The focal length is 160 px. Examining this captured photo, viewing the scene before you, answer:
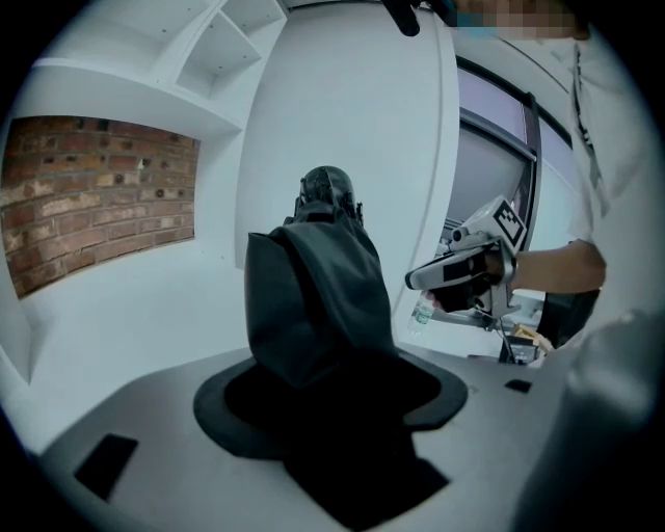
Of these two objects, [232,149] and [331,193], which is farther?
[232,149]

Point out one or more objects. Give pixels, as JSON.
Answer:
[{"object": "red brick wall", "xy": [94, 197]}]

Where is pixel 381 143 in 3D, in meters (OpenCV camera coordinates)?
(0.234, -0.579, 0.618)

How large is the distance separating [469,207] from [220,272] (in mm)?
1471

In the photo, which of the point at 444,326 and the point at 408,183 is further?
the point at 444,326

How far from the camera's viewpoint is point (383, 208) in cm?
70.2

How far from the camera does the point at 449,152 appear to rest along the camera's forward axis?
1.805 ft

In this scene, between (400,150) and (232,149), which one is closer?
(232,149)

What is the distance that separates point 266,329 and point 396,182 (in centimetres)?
79.9

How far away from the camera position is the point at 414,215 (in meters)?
0.685

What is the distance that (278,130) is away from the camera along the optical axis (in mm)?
664

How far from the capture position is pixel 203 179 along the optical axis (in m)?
0.472

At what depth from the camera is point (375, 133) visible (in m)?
0.607

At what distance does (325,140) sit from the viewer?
0.651 metres

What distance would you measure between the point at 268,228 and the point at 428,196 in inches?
33.00

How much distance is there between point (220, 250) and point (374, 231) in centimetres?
68.0

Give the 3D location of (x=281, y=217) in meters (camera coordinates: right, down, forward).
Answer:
(-0.273, -0.255, 0.791)

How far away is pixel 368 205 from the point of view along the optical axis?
2.329 feet
